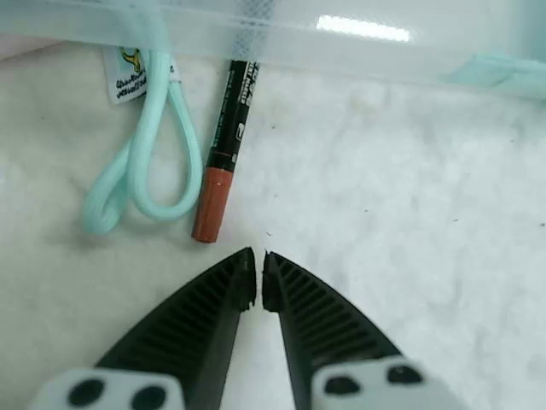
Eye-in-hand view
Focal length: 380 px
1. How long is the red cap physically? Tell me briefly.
At full length, the red cap measures close to 0.029 m.
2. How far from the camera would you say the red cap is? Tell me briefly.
The red cap has a depth from the camera of 0.150 m.
